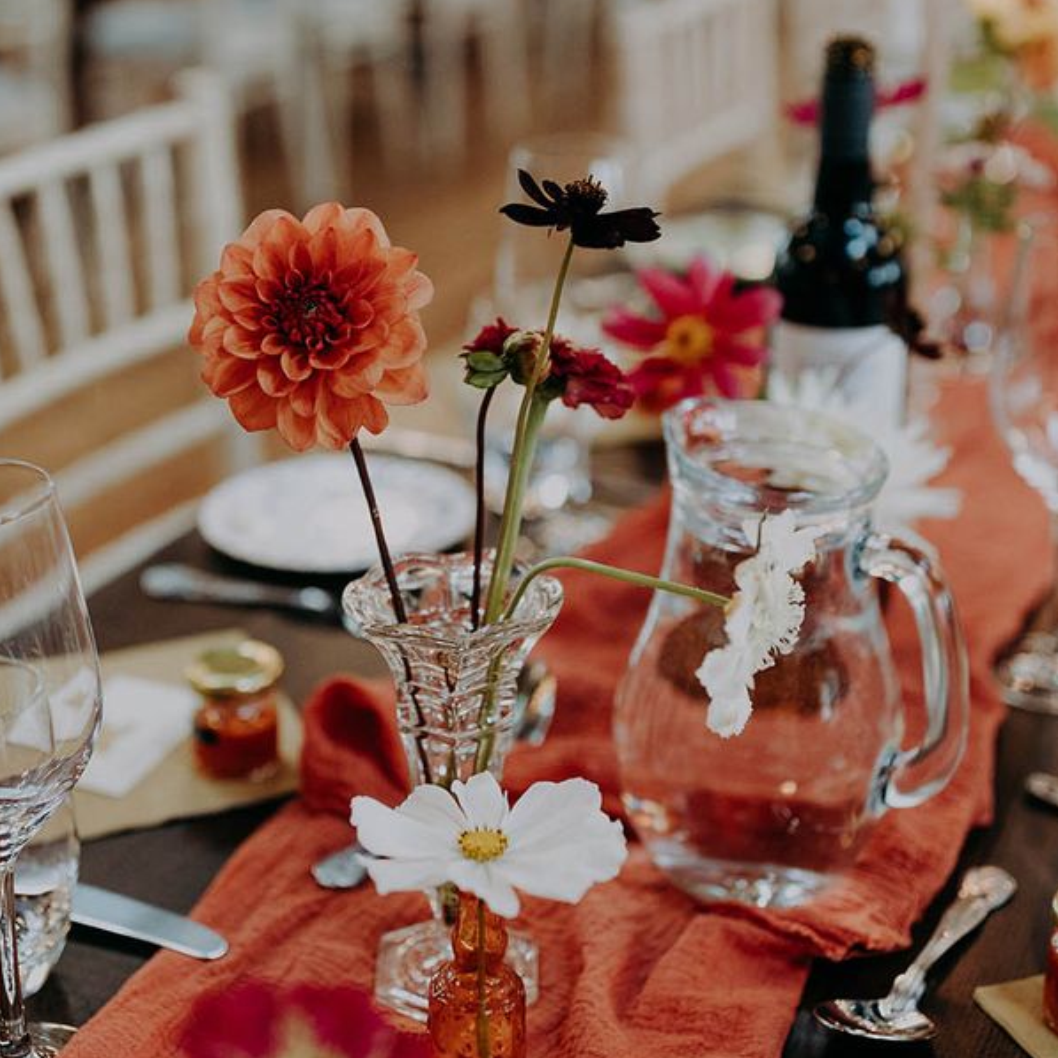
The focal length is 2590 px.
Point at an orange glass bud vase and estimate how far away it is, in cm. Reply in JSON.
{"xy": [481, 1050], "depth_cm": 87.5}
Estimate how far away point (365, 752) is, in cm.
116.4
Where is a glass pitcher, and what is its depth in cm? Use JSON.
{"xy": [798, 700], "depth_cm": 104.2}
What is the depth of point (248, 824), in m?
1.152
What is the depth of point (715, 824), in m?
1.074
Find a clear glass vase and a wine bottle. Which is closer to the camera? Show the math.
Clear glass vase: at (445, 718), depth ≈ 97.7 cm
Wine bottle: at (844, 259), depth ≈ 126.6 cm
Compare the depths: 97.7 < 126.6
Answer: clear glass vase
